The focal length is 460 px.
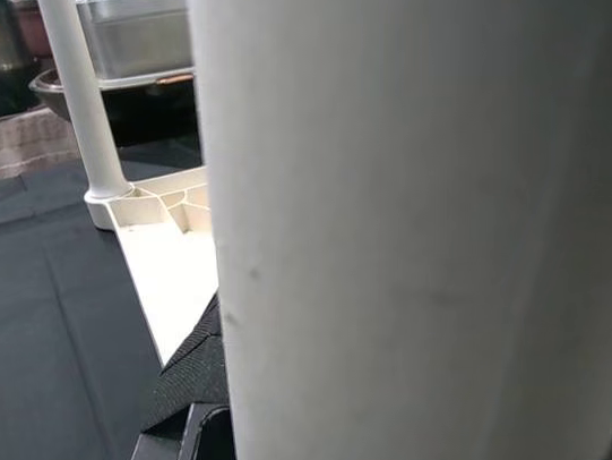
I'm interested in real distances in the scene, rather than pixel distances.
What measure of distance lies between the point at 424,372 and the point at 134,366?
312 millimetres

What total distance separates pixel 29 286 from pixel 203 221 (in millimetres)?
167

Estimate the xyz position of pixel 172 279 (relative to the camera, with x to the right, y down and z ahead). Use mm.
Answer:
(-108, 40, 366)

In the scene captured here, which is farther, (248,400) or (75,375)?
(75,375)

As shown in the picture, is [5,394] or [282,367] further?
[5,394]

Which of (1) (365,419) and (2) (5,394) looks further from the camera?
(2) (5,394)

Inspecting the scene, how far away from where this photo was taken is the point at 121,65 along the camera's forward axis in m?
0.737

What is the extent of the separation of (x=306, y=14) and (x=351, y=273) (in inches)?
1.02

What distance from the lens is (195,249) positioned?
1.333 feet

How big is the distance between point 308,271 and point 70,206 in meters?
0.565

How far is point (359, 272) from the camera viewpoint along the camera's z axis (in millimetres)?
49

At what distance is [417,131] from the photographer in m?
0.042

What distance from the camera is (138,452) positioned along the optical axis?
70 mm

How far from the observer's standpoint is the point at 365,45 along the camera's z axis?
0.132 feet

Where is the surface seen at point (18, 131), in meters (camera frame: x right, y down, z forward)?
(-0.627, -0.213, 0.957)

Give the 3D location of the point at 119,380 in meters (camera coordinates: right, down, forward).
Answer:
(-0.128, 0.103, 0.310)

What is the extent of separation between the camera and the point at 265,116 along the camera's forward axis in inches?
1.81

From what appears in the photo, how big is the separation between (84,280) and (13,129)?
2.433ft

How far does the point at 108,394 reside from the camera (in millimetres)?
299

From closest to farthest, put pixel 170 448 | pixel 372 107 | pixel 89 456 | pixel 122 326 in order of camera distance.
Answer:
pixel 372 107 → pixel 170 448 → pixel 89 456 → pixel 122 326

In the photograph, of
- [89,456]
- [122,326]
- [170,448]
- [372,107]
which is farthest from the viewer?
[122,326]

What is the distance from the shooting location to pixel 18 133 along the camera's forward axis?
0.958 meters

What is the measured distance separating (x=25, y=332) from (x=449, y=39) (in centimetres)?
40.3
